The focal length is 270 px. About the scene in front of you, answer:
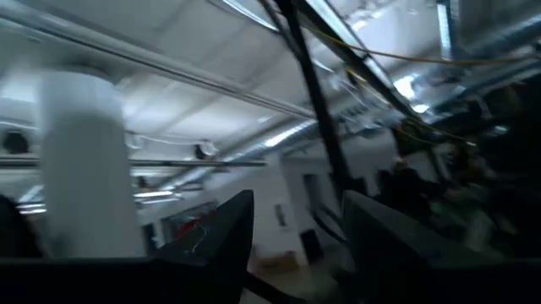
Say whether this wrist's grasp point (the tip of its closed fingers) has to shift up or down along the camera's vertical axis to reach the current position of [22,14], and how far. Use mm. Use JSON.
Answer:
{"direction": "up", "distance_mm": 1009}

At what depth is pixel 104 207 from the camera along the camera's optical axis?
2360 millimetres

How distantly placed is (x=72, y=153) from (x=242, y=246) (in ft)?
9.299

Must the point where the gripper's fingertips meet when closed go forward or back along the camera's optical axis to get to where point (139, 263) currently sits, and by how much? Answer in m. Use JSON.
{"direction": "back", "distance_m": 0.074}

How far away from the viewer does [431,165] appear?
15.838 ft

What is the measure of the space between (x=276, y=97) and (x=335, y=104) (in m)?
1.116

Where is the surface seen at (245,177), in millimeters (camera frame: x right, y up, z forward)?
(-603, -544, 6010)

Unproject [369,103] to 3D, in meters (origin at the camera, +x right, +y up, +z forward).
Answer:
(1.766, 0.905, 4.992)

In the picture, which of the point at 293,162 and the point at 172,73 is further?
the point at 293,162

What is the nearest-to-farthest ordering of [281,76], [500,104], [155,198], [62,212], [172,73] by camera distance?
1. [62,212]
2. [172,73]
3. [281,76]
4. [500,104]
5. [155,198]

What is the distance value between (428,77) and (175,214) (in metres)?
5.334

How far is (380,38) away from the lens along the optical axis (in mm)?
3344

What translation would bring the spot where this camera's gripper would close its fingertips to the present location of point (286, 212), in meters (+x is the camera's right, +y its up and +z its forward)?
(0.292, -1.280, 5.873)

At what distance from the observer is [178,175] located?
18.616ft

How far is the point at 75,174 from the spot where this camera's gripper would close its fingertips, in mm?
2789

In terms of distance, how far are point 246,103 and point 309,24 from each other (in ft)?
8.997

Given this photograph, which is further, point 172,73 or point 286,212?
point 286,212

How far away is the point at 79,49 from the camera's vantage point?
228.0 cm

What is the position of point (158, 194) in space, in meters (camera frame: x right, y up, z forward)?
(-2.315, -0.843, 5.511)

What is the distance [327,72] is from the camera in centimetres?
409.3

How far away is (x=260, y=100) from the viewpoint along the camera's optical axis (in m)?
4.148

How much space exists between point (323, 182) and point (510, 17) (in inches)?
168.47

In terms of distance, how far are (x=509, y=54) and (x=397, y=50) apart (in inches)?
74.40

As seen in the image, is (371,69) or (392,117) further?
(392,117)

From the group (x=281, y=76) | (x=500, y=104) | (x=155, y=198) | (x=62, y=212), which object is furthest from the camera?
(x=155, y=198)

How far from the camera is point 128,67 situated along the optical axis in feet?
9.395

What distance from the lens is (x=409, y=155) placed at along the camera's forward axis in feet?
17.122
